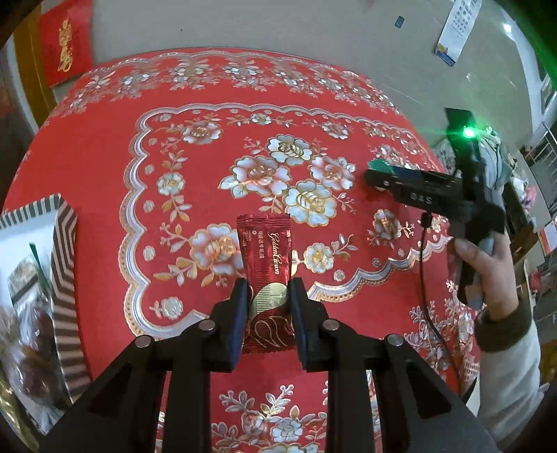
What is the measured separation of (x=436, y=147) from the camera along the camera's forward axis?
0.943m

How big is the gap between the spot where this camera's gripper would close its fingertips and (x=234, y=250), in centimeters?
5.4

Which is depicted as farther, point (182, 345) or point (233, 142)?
point (233, 142)

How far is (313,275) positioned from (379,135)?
0.318 meters

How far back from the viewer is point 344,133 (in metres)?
0.302

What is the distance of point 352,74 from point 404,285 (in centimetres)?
62.2

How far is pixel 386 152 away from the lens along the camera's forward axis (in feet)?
1.032

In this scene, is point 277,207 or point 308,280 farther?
point 277,207

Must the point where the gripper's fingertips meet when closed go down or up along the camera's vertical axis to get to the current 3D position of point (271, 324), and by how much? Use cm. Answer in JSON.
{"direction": "down", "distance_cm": 1.9}

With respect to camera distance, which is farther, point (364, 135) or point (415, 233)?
point (364, 135)

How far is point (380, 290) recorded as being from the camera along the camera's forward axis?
0.192 metres

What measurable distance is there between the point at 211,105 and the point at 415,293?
357 mm

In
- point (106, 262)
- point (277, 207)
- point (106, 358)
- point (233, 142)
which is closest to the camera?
point (106, 358)

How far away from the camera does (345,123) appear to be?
320mm

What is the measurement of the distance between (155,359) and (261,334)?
0.063 m

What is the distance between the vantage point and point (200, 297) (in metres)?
0.151

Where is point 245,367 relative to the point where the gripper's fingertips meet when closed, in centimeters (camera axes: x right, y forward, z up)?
(-1.6, 0.4, -6.8)

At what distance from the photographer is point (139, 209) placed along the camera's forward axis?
0.551ft

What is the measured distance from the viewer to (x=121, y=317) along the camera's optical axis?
0.414ft

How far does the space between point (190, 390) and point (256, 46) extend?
0.646 metres

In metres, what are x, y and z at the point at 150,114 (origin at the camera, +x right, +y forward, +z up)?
(-0.157, 0.226, 0.152)

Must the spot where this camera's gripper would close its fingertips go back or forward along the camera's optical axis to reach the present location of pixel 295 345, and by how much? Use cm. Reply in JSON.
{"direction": "back", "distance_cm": 1.9}

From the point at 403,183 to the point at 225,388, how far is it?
0.231 meters

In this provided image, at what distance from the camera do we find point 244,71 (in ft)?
1.100

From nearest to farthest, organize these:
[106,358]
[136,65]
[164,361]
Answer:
1. [164,361]
2. [106,358]
3. [136,65]

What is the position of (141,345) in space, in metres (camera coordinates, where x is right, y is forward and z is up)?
(-0.048, 0.063, -0.045)

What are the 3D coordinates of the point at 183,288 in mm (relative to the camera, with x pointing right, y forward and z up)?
(-64, 150, -45)
